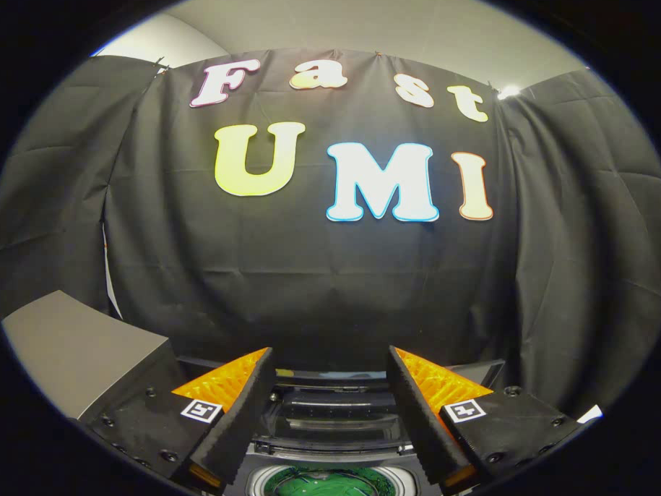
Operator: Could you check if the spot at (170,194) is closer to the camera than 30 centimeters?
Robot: nope
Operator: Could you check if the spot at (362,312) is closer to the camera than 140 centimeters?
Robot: yep
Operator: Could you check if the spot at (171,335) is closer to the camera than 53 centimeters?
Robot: nope
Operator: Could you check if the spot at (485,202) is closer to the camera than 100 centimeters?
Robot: yep
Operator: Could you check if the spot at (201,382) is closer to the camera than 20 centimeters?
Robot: yep
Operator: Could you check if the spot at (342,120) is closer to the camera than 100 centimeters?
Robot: yep
